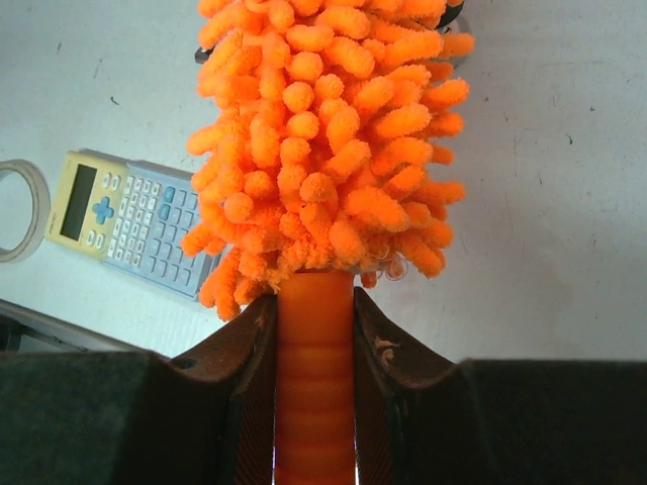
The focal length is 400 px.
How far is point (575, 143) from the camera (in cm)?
21.6
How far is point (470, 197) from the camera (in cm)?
23.2
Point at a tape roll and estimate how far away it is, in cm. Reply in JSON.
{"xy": [25, 169], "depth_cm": 35.5}
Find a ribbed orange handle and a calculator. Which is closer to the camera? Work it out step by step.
Ribbed orange handle: pixel (315, 403), depth ≈ 10.9 cm
Calculator: pixel (124, 212), depth ≈ 29.9 cm
Depths: 10.9 < 29.9
Closer to the camera: ribbed orange handle
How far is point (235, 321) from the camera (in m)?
0.104
